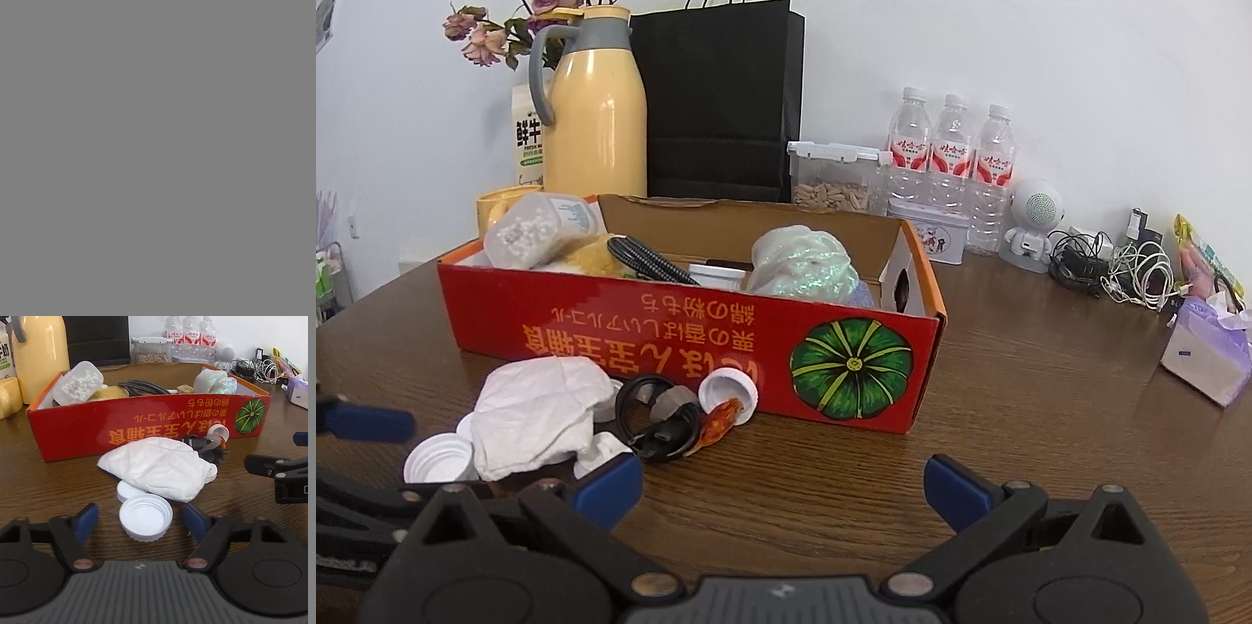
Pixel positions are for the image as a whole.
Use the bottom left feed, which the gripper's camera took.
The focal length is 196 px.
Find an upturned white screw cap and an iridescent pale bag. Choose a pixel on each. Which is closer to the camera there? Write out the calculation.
Upturned white screw cap: at (145, 515), depth ≈ 14.5 cm
Iridescent pale bag: at (215, 382), depth ≈ 24.3 cm
Compare the depths: 14.5 < 24.3
Answer: upturned white screw cap
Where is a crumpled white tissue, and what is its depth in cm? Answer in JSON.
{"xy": [158, 467], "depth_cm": 18.4}
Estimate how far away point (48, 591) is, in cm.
4.3
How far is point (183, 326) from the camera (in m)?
0.549
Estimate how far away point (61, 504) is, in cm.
17.4
